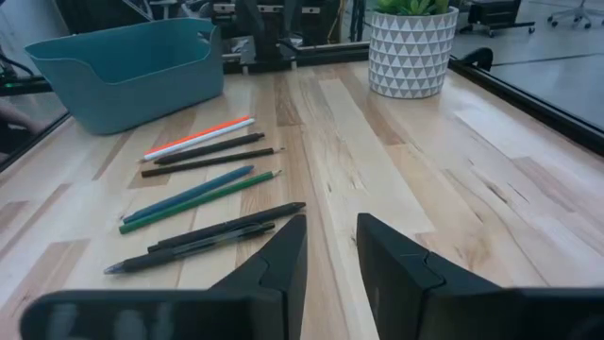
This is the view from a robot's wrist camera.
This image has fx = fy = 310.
Prompt: If you crop this photo a little at a time from the top edge, which of the black pen located at (162, 256) or the teal-blue pen located at (243, 170) gets cut off first?
Response: The teal-blue pen.

Prompt: Turn the image a quarter turn anticlockwise: which of the black pen located at (162, 256) or the teal-blue pen located at (243, 170) is then nearer the left-hand edge?
Response: The teal-blue pen.

Prompt: Which side of the black pen located at (162, 256) do I nudge, right or left, so it ends up closer to the middle of the image?
Response: Left.

